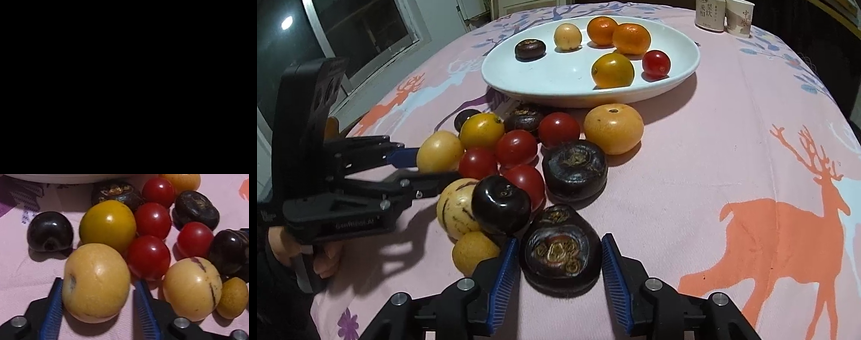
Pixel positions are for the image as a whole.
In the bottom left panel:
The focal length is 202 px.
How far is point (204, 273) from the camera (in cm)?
10.3
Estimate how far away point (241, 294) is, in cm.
10.3
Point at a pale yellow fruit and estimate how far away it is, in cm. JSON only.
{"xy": [96, 283], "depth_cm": 9.4}
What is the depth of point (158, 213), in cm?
13.8
